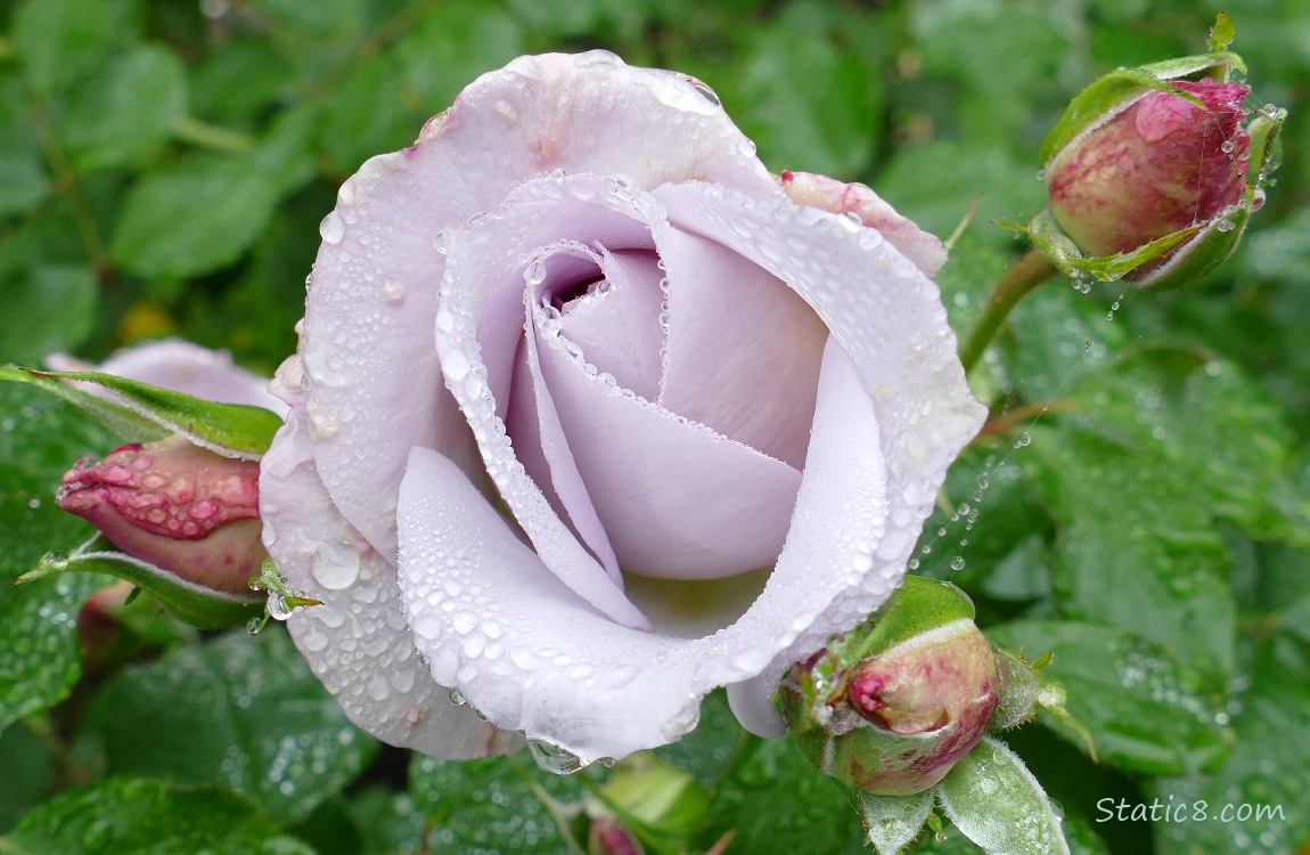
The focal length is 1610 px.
how big is the green sepal at pixel (x=188, y=413) lengthwise
(in mm) I make the green sepal at pixel (x=188, y=413) about 29 mm.
What's the grasp width for the lavender rose bloom at pixel (x=602, y=420) in mm? My estimate is 73 mm.
Find the real distance, not the image one, between the green sepal at pixel (x=188, y=413) and the lavender rose bloom at pixel (x=602, y=420). (in mm) About 49 mm.
